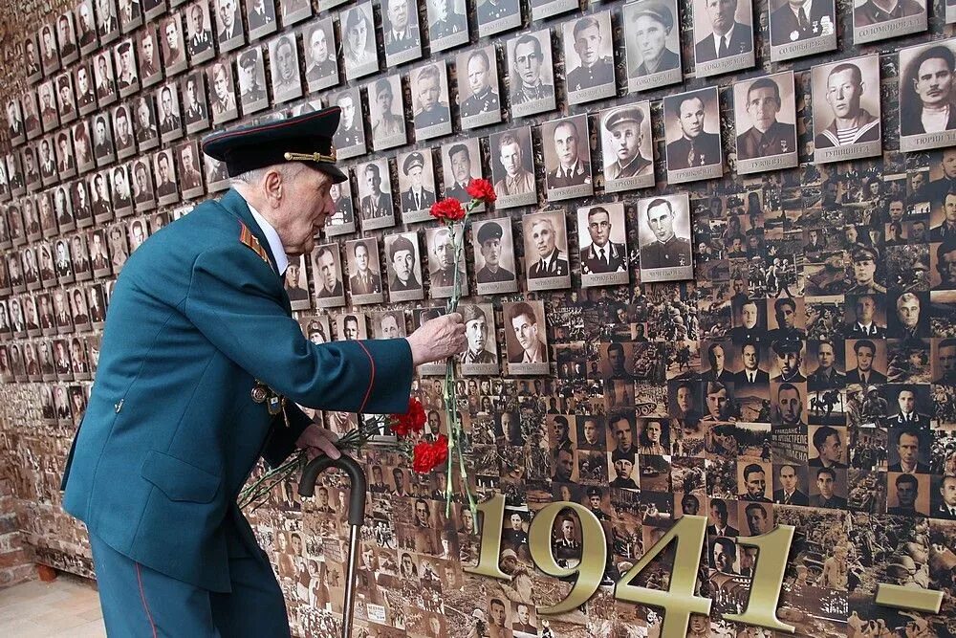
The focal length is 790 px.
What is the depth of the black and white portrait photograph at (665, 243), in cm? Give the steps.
Edge pixels: (663, 195), (667, 281)
Physical size ≈ 22.6 cm
Apparent size = √((667 − 663)² + (281 − 195)²) = 86 px
Distance from the camera = focal length × physical size / apparent size = 790 × 22.6 / 86 = 207.6 cm
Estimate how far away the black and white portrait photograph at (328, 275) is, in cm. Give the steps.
Edge pixels: (323, 244), (331, 307)
Physical size ≈ 24.7 cm
Apparent size = √((331 − 323)² + (307 − 244)²) = 64 px
Distance from the camera = focal length × physical size / apparent size = 790 × 24.7 / 64 = 304.9 cm
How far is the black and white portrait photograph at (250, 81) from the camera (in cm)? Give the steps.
Edge pixels: (248, 48), (256, 112)
Physical size ≈ 25.8 cm
Apparent size = √((256 − 248)² + (112 − 48)²) = 64 px
Distance from the camera = focal length × physical size / apparent size = 790 × 25.8 / 64 = 318.5 cm
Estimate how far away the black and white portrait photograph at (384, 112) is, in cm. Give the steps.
Edge pixels: (383, 77), (390, 148)
Physical size ≈ 24.7 cm
Apparent size = √((390 − 383)² + (148 − 77)²) = 71 px
Distance from the camera = focal length × physical size / apparent size = 790 × 24.7 / 71 = 274.8 cm
